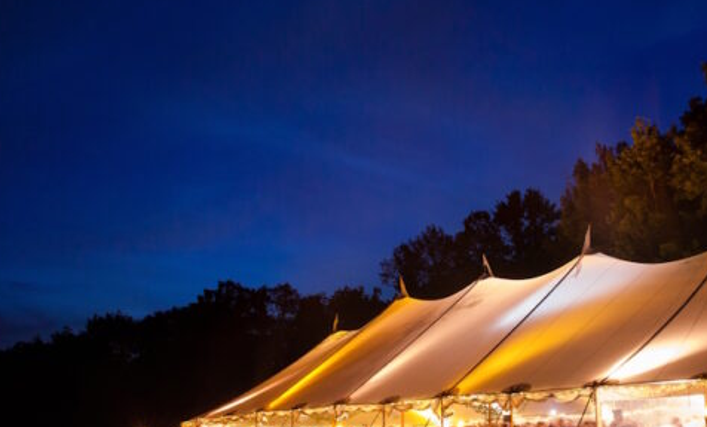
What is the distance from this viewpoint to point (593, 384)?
36.8ft

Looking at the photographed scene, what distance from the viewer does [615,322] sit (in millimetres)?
13138

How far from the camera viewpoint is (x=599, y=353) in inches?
481

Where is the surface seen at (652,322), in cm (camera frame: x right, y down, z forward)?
(420, 153, 1241)

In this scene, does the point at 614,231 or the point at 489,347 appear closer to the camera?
the point at 489,347

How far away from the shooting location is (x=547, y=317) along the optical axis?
14811 millimetres

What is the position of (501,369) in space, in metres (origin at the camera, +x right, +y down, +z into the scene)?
(2.21, 2.33, 13.40)

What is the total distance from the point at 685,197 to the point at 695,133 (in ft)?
9.67

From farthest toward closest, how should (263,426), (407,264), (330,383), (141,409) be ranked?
(407,264)
(141,409)
(263,426)
(330,383)

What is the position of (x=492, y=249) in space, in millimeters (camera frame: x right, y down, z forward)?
(6930, 1785, 44836)

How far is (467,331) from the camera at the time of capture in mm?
16370

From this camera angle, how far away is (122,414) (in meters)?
37.7

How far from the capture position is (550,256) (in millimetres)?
34412

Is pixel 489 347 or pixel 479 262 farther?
pixel 479 262

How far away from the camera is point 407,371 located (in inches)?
619

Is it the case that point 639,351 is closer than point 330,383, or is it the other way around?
point 639,351

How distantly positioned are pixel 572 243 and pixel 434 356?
54.3ft

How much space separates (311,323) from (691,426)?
108 feet

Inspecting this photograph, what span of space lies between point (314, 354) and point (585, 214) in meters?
12.0

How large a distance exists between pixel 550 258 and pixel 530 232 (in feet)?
33.8

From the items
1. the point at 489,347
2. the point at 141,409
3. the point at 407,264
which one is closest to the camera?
the point at 489,347

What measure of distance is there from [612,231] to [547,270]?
7356mm

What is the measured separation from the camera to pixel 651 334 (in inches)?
472
